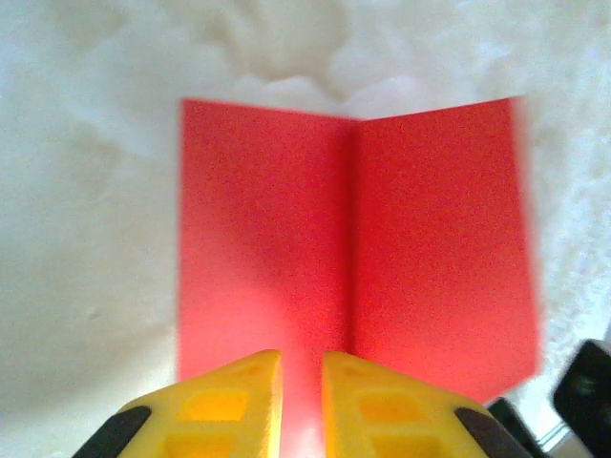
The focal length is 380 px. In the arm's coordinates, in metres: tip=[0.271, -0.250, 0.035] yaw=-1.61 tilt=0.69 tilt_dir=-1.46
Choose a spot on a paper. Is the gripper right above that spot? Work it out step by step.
Paper: pixel (353, 239)
Going straight down, the gripper lands at: (246, 321)
Offset right in the image ≈ 0.042 m
Offset up in the image ≈ 0.017 m
Image right, in the arm's axes = (cos(yaw), sin(yaw)) = (cos(-1.61), sin(-1.61)) = (-0.039, -0.999)
Image up, in the arm's axes = (-sin(yaw), cos(yaw)) = (0.999, -0.039)
Move = offset right * image right + offset up * image up = 0.042 * (-0.039, -0.999) + 0.017 * (0.999, -0.039) = (0.015, -0.043) m
Goal = tip + move = (0.271, -0.250) + (0.015, -0.043) = (0.286, -0.293) m
Length of the move = sqrt(0.015^2 + (-0.043)^2) = 0.046 m
Lined up (within 0.02 m)? 0.046 >= 0.02, so no
